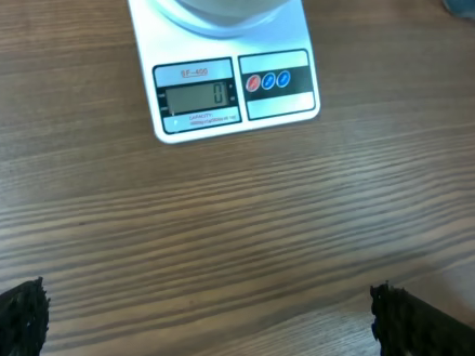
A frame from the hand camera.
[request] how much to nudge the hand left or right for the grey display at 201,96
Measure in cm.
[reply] That's 1.3 cm to the left.
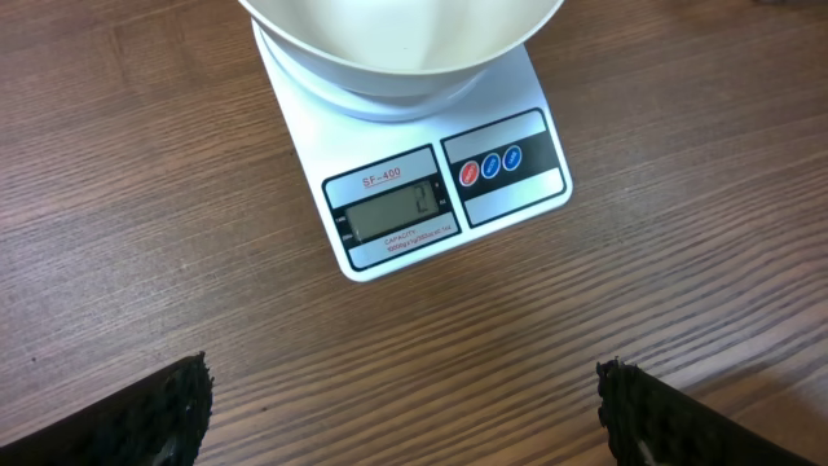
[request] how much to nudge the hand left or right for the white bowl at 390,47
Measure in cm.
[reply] That's 1.4 cm to the left.
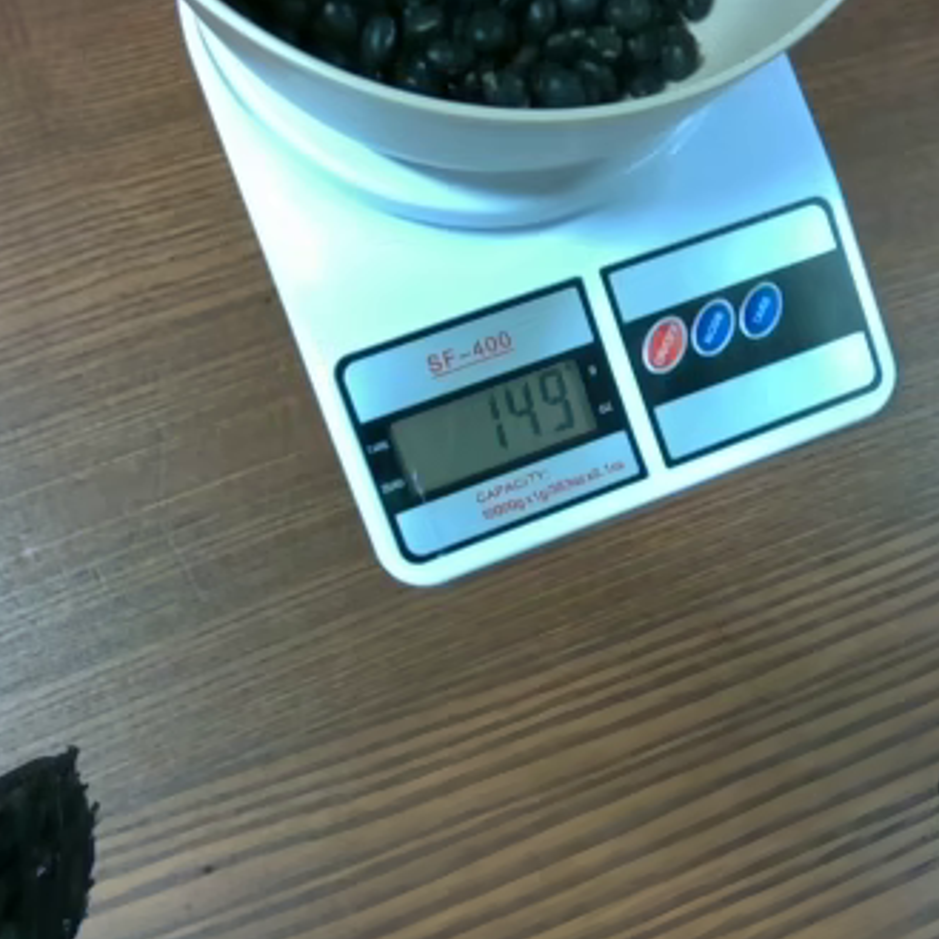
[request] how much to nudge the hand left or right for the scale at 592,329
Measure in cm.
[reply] That's 1.4 cm to the right.
